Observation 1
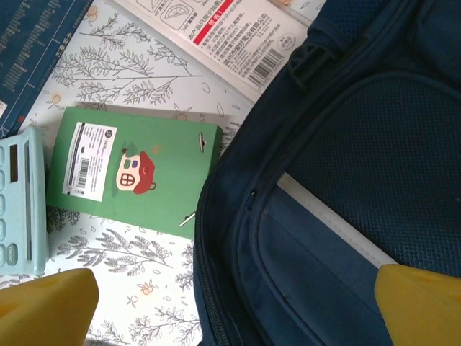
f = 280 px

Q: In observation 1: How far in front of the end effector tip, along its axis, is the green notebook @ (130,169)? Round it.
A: 0.14 metres
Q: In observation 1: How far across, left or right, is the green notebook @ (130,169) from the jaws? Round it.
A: 0.08 metres left
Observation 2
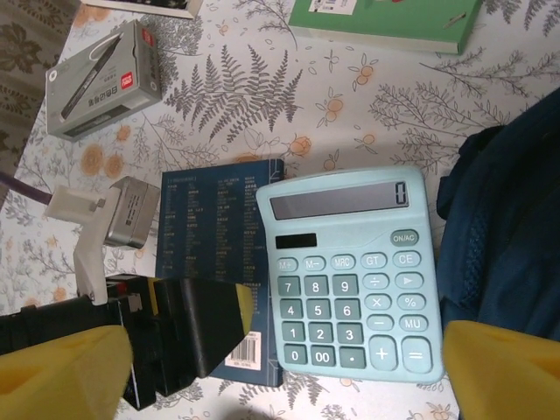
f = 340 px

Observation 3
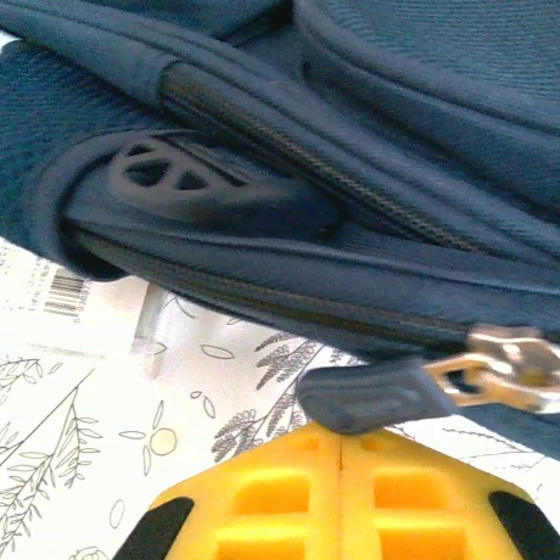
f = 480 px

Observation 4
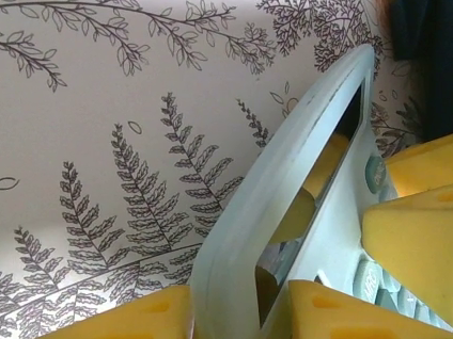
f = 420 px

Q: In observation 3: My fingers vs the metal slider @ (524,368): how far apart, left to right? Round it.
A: 0.02 metres right
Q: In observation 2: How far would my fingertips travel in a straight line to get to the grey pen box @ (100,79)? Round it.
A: 0.38 metres
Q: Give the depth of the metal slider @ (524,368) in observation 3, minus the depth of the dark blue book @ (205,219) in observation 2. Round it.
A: -0.25 metres
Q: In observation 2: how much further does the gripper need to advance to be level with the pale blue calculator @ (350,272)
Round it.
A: 0.13 metres
